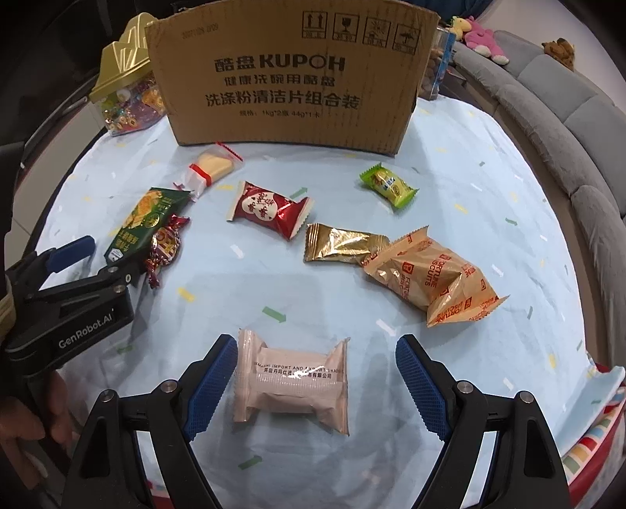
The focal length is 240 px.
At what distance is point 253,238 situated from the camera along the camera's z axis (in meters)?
0.167

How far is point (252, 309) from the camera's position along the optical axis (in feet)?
0.467

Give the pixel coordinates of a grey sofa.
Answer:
(548, 102)

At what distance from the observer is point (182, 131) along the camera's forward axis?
0.658 ft

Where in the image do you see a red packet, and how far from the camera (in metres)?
(270, 208), 0.158 metres

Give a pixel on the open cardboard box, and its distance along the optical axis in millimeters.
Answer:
(290, 78), 154 millimeters

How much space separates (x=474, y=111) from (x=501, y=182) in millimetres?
204

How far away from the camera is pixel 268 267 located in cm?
15.6

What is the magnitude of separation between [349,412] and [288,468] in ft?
0.162

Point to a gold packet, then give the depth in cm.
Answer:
(341, 243), 16.0 cm

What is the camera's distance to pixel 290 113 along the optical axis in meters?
0.185

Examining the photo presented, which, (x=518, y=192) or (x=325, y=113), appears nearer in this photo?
(x=325, y=113)

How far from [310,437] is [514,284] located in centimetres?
19.5

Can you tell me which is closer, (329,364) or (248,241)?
(329,364)

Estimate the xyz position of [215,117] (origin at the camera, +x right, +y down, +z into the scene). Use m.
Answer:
(-0.092, -0.130, 0.189)

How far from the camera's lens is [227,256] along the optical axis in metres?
0.159

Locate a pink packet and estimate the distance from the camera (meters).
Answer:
[292,384], 0.098 meters

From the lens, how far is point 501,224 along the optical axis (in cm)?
18.3

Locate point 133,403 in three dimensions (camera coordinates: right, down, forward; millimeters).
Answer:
(-66, 52, 56)

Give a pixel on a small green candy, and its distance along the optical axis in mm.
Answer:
(388, 186), 180 mm

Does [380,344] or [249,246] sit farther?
[249,246]

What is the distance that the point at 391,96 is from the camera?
6.18 inches
